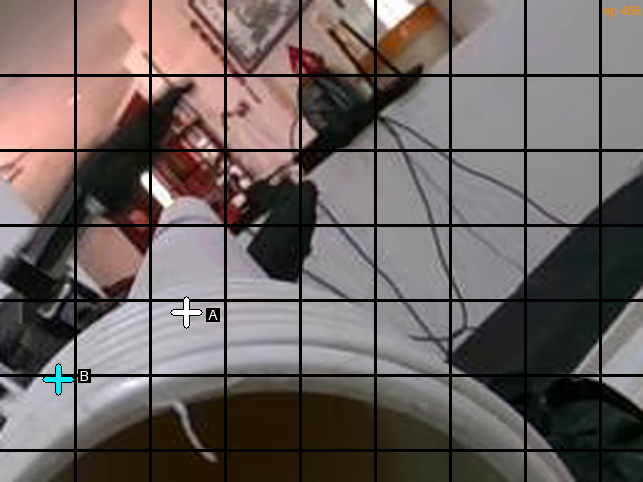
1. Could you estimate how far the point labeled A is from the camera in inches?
2.9
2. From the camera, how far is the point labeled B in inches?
2.9
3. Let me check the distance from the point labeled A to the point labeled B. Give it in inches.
0.4
